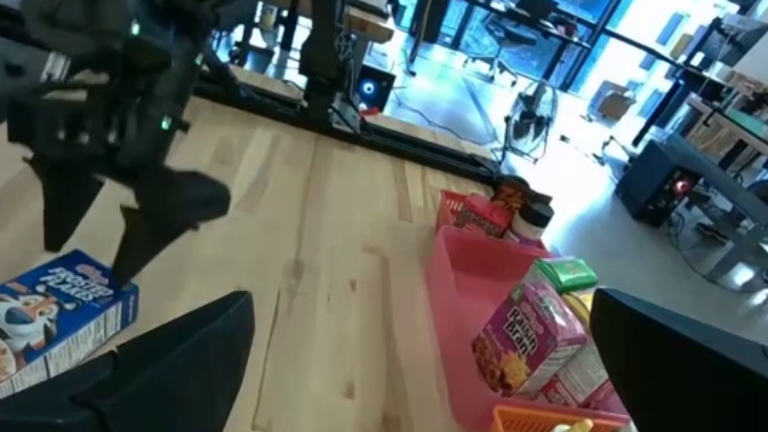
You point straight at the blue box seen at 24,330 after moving 272 mm to the left and 123 mm down.
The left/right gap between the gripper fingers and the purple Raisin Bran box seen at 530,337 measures 121 mm to the right.
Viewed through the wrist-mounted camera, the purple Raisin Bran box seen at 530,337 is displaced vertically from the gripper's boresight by 187 mm down.
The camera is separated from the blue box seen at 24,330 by 328 mm.
